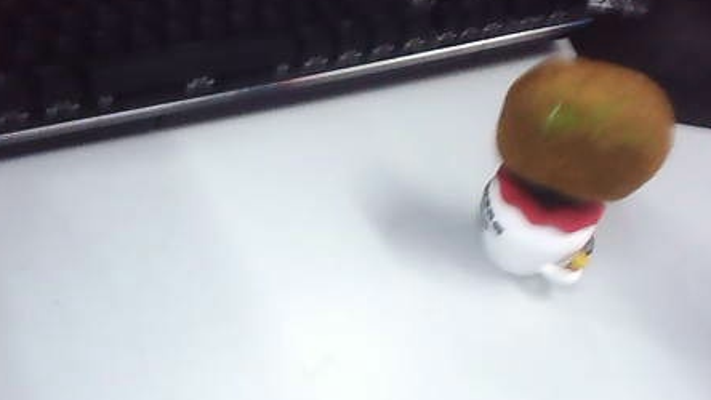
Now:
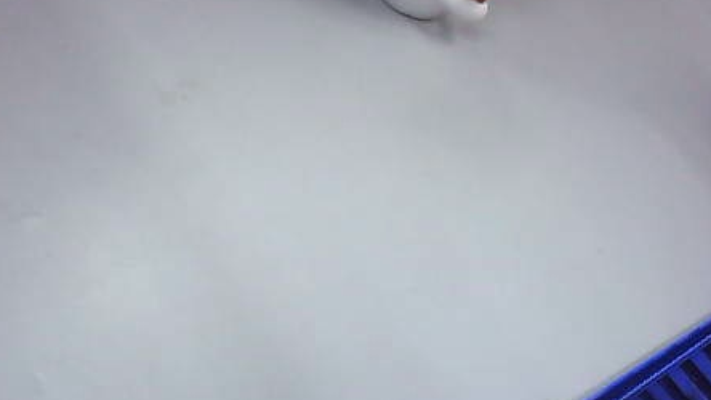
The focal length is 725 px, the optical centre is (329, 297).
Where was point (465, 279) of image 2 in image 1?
out of view
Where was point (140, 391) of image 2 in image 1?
out of view
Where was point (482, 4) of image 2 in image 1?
[575, 271]
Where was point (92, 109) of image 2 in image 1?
[253, 389]
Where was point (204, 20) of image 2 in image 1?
[340, 296]
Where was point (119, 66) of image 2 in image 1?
[274, 347]
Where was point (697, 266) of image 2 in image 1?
out of view
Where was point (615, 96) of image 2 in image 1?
[707, 341]
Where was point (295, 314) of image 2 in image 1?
out of view
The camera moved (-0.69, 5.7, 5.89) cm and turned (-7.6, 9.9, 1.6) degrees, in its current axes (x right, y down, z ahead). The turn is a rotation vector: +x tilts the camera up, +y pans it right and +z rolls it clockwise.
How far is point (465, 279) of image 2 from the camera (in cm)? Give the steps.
Same point in image 1: out of view, so can't triangulate
Depth by eye ≈ 23.1 cm
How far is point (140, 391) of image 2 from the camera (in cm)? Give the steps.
Same point in image 1: out of view, so can't triangulate
Depth by eye ≈ 17.4 cm
